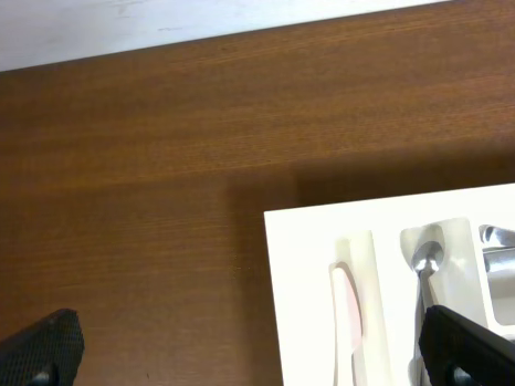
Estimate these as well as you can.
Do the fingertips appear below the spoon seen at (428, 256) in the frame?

yes

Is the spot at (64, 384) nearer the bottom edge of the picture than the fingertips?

yes

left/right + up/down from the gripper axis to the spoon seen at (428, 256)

167 mm right, 128 mm down

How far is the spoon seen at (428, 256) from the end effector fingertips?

301 mm

